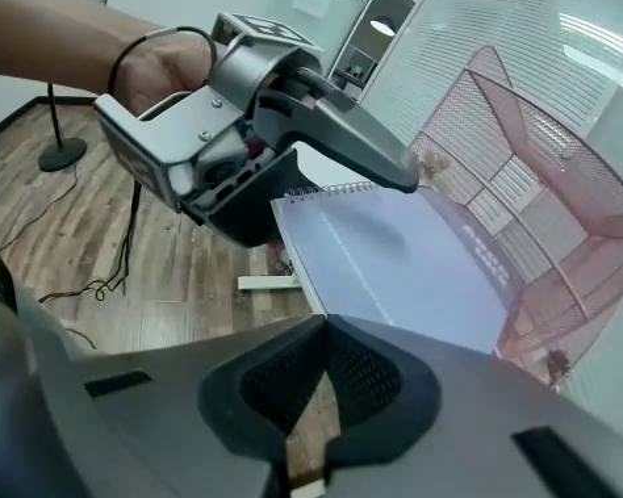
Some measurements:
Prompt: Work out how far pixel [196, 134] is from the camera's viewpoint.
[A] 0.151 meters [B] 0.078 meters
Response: B

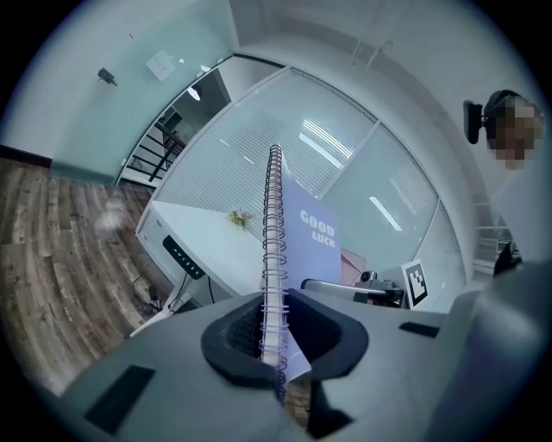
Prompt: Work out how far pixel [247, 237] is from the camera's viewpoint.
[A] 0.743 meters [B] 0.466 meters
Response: A

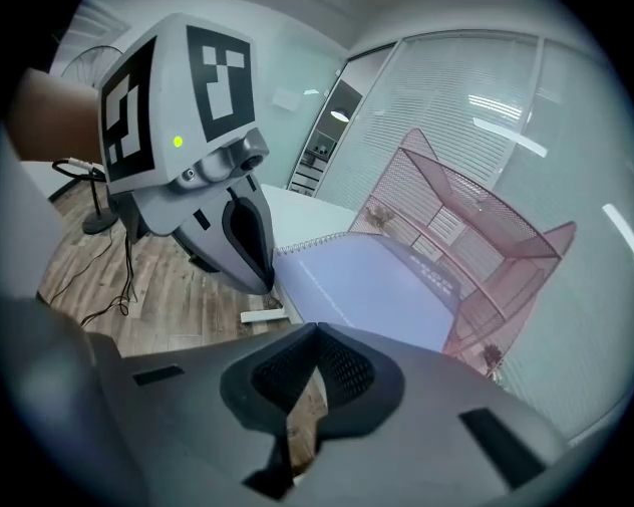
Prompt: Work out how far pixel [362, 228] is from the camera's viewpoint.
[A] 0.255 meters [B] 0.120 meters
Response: A

